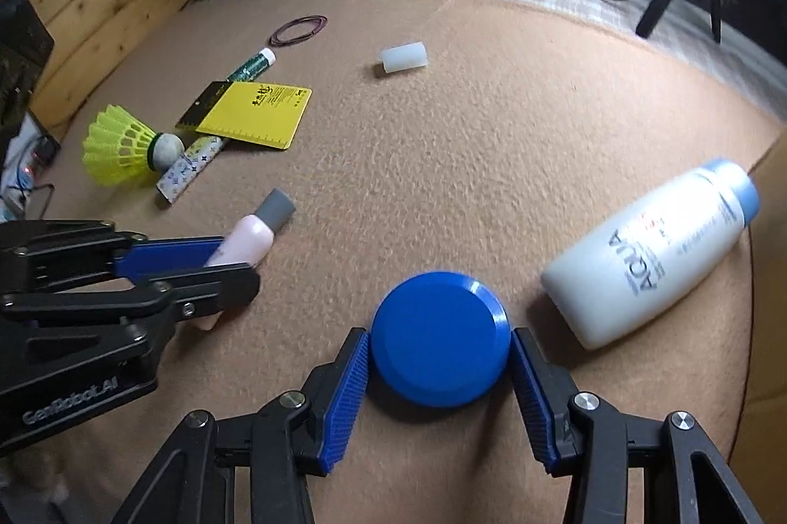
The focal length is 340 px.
Operator: Is the round blue lid's width under 0.089 m?
Robot: yes
Operator: The round blue lid @ column 440, row 340 from the white AQUA bottle @ column 654, row 253, distance? Reply in plain English.
Robot: Estimated: 0.09 m.
Operator: Could you estimate how far the white AQUA bottle is from the camera? Reply in plain English.
Robot: It's 0.11 m away.
